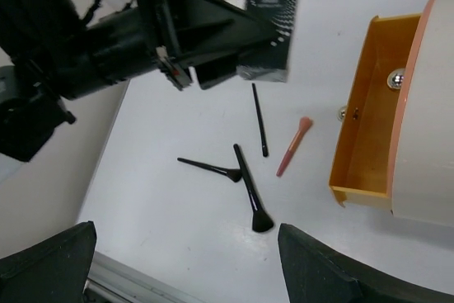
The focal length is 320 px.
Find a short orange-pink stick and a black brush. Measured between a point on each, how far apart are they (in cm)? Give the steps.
Short orange-pink stick: pixel (306, 121), depth: about 57.8 cm
Black brush: pixel (262, 222), depth: about 56.8 cm
Gap in the image plane: about 19.7 cm
Depth gap = 57.8 - 56.8 = 1.0 cm
Distance = sqrt(gap in the image plane^2 + depth gap^2) = sqrt(19.7^2 + 1.0^2) = 19.7 cm
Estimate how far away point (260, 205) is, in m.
0.583
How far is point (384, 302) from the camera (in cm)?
6.5
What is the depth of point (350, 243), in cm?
48.4
